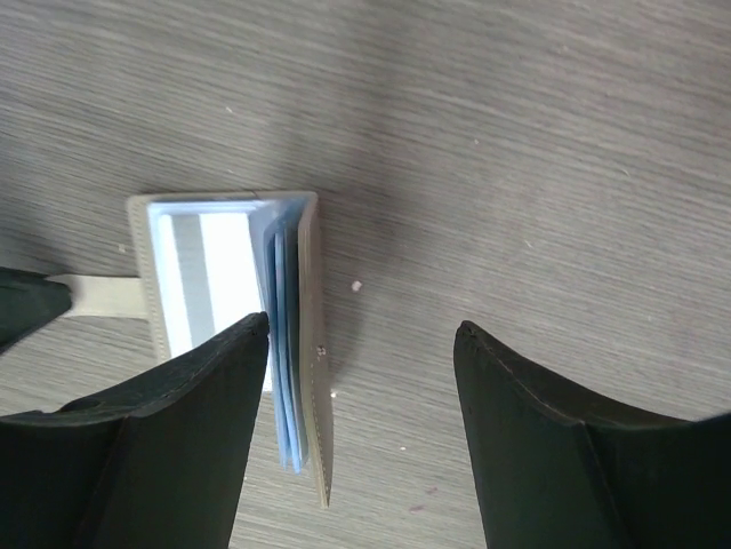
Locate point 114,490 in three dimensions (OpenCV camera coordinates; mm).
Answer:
(-34, 29, 60)

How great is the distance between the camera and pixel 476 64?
18.1cm

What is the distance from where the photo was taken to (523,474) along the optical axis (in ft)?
0.275

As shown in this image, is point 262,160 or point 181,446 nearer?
point 181,446

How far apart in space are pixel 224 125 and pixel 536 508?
0.181 metres

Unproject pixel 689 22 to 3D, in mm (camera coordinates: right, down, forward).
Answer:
(125, -98, 173)

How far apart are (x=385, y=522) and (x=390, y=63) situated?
0.802ft

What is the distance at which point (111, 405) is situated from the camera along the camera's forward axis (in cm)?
7.3

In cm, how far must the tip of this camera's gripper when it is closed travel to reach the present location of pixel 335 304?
6.9

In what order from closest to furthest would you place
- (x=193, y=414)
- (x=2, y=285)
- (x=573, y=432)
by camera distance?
(x=573, y=432)
(x=193, y=414)
(x=2, y=285)

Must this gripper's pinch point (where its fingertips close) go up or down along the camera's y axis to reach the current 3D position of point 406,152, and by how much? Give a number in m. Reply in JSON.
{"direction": "up", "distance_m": 0.070}

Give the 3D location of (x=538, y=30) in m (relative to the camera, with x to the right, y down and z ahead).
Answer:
(0.068, -0.097, 0.176)

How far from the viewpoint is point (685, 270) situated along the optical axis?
20.3 centimetres

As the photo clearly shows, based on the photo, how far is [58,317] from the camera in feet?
0.689

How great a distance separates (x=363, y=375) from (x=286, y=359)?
75mm

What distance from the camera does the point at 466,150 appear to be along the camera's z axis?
0.191m

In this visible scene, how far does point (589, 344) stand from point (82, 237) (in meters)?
0.251

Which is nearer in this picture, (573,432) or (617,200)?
(573,432)

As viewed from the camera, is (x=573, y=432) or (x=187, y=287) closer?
(x=573, y=432)

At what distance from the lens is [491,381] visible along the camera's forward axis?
0.104 meters

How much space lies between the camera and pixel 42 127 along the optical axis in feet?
0.646

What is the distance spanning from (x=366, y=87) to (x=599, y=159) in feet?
0.341

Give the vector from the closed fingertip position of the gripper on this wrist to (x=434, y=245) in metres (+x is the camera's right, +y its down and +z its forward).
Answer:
(0.034, -0.031, 0.056)

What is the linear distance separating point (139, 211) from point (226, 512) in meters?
0.151

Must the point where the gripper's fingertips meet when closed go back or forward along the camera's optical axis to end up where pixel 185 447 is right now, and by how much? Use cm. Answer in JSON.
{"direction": "back", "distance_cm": 6.7}

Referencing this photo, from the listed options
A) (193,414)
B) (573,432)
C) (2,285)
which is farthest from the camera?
(2,285)

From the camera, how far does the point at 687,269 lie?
0.203 metres
